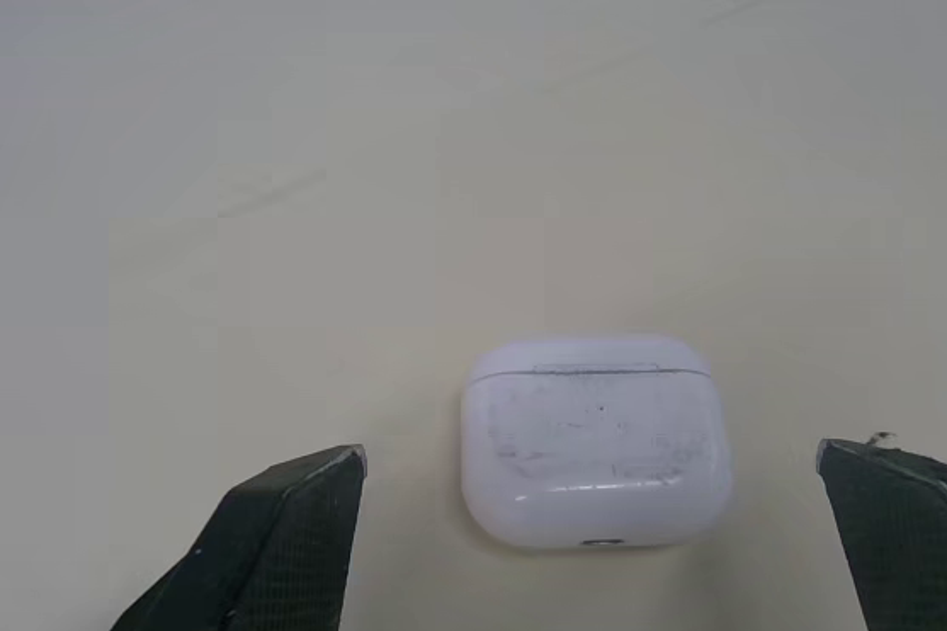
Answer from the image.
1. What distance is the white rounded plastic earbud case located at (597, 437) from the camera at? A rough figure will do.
The camera is 0.12 m from the white rounded plastic earbud case located at (597, 437).
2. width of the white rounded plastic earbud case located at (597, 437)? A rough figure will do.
About 0.05 m, judging by the image.
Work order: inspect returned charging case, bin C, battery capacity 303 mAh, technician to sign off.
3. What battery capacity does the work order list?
The work order lists a battery capacity of 303 mAh.
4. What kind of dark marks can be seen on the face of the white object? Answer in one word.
Scuffs
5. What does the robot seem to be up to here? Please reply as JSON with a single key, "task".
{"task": "lining up to pick up a white earbud case"}
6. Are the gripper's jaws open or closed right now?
Open, with jaws apart
